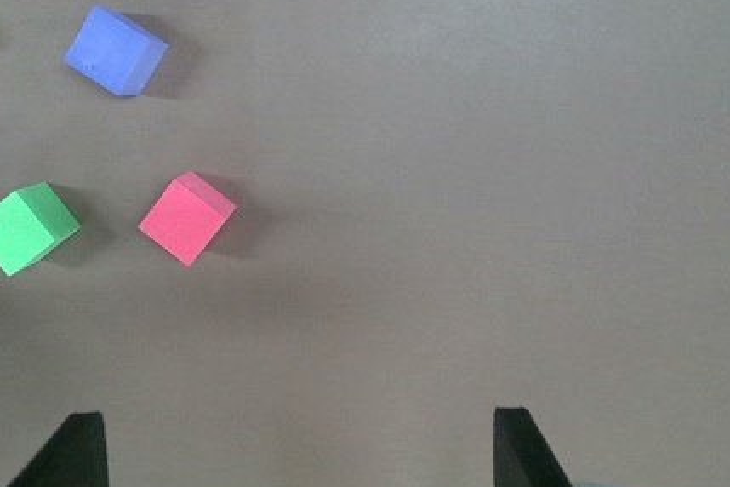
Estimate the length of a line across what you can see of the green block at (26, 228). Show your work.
Physical size ≈ 6.4 cm
Edges: (4, 200), (46, 254)
Size in pixels = √((46 - 4)² + (254 - 200)²) = 68 px
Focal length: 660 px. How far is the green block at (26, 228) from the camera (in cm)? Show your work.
Distance = focal length × physical size / size in pixels = 660 × 6.4 / 68 = 62.1 cm
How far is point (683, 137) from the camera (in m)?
0.649
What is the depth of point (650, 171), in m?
0.654
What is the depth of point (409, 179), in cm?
66.3
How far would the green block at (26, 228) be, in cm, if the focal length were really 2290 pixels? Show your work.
Distance = focal length × physical size / size in pixels = 2290 × 6.4 / 68 = 215.5 cm
